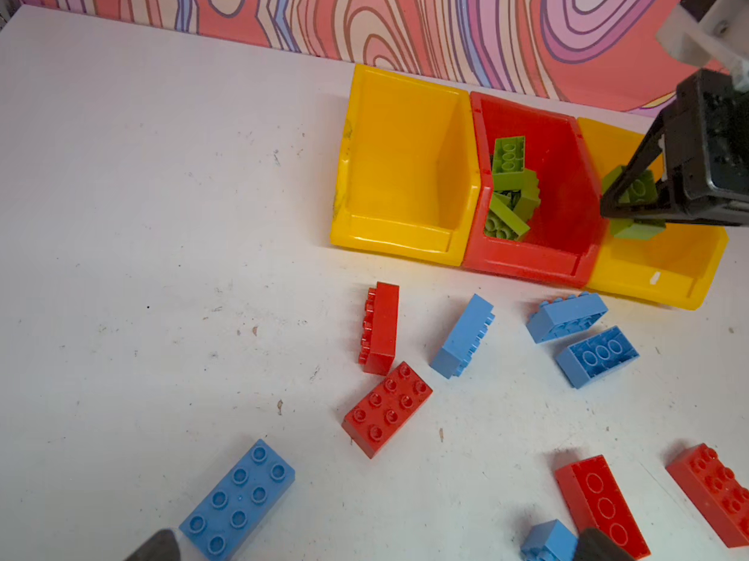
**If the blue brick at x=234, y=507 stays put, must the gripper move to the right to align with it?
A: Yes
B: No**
B

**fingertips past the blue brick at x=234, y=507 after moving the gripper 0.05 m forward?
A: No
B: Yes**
A

